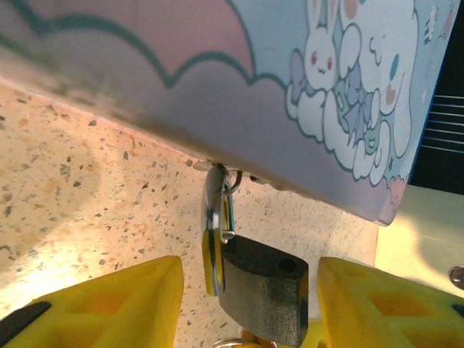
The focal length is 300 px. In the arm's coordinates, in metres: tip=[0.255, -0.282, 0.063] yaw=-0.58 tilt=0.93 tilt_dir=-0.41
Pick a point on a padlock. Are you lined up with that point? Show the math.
Padlock: pixel (259, 282)
Where the gripper would land, going straight down: (249, 272)
Offset right in the picture: about 0.000 m
Offset up in the picture: about -0.002 m
Picture right, in the arm's axes = (cos(yaw), sin(yaw)) = (cos(-0.58), sin(-0.58)) = (0.836, -0.548)
Picture up, in the arm's axes = (-sin(yaw), cos(yaw)) = (0.548, 0.836)
Move = offset right * picture right + offset up * picture up = 0.000 * (0.836, -0.548) + (-0.002) * (0.548, 0.836) = (-0.001, -0.002) m
Goal = tip + move = (0.255, -0.282) + (-0.001, -0.002) = (0.254, -0.284) m
Distance to move = sqrt((-0.001)^2 + (-0.002)^2) = 0.002 m
Lined up (within 0.02 m)? 0.002 < 0.02, so yes
